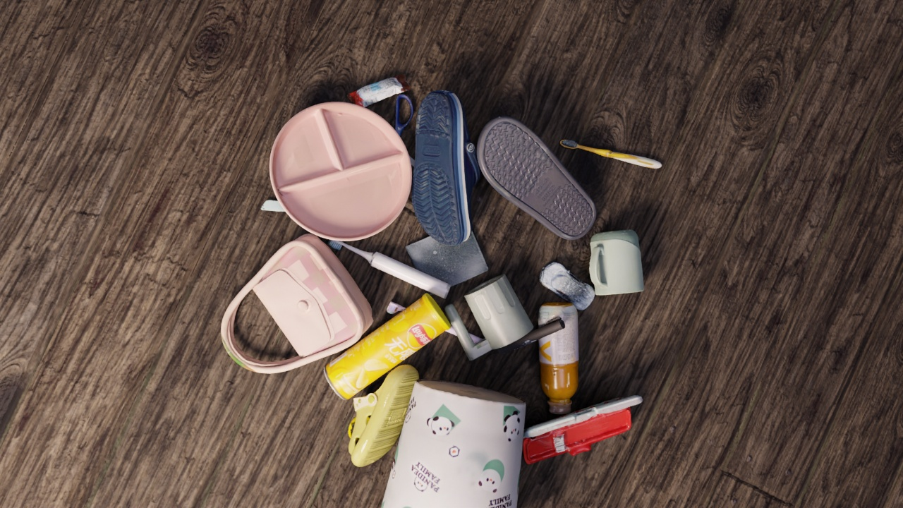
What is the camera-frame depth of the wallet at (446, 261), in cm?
111.7
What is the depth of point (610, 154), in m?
1.137
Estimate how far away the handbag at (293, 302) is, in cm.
106.3
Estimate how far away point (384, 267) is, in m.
1.079
